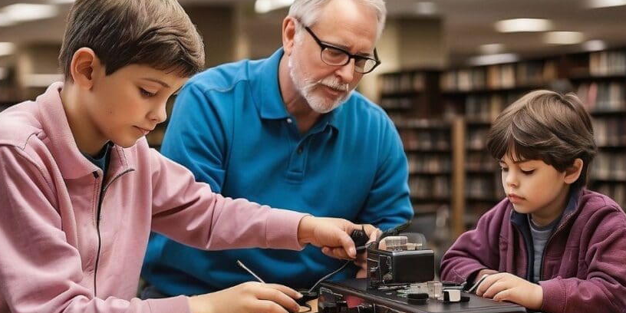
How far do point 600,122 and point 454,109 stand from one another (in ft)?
9.05

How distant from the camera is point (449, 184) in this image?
34.5ft

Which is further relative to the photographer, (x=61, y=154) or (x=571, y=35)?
(x=571, y=35)

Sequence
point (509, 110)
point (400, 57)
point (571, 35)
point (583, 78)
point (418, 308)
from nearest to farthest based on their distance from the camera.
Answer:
point (418, 308)
point (509, 110)
point (583, 78)
point (400, 57)
point (571, 35)

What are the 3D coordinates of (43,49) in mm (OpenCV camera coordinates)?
(-5731, -2276, 18231)

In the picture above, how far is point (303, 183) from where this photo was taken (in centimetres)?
198

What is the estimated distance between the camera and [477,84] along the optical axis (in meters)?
11.9

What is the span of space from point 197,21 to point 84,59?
37.4ft

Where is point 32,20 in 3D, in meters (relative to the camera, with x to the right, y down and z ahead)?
(-4.61, -2.24, 14.11)

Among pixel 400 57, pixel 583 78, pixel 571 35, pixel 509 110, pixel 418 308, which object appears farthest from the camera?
pixel 571 35

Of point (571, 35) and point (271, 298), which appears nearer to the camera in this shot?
point (271, 298)

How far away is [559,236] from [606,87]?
8213 millimetres

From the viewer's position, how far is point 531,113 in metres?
1.77

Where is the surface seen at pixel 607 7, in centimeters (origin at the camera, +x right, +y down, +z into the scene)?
(434, -219, 1291)

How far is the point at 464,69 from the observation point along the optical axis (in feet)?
40.1

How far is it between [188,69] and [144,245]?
14.5 inches

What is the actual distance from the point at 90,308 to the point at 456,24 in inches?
578

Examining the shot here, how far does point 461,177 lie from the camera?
994 cm

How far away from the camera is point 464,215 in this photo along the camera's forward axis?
430 inches

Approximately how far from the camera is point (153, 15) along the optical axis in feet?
4.56

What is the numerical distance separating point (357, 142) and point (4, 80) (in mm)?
19899

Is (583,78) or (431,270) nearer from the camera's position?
(431,270)

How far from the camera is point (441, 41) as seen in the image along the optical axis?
557 inches
